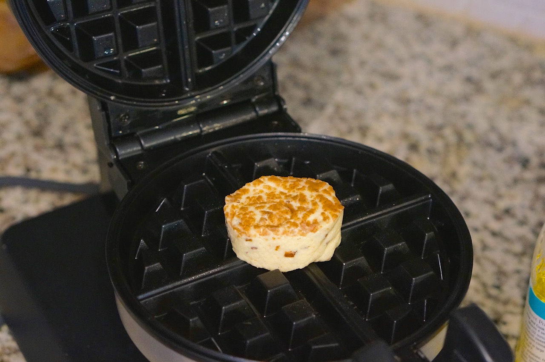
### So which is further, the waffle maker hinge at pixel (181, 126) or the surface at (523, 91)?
The surface at (523, 91)

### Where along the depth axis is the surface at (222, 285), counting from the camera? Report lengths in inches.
Roughly 20.9 in

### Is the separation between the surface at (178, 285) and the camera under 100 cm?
Yes

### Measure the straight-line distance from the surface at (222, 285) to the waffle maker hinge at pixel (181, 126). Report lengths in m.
Roughly 0.115 m

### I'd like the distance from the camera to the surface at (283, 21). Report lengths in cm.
Roughly 59.2 cm

